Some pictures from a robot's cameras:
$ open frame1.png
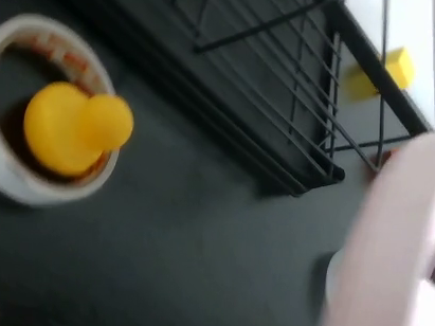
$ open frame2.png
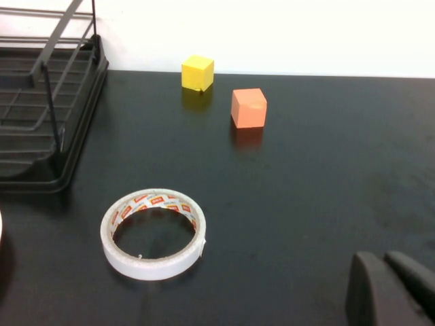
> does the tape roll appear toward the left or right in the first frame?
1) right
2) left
2
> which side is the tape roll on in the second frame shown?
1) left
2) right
1
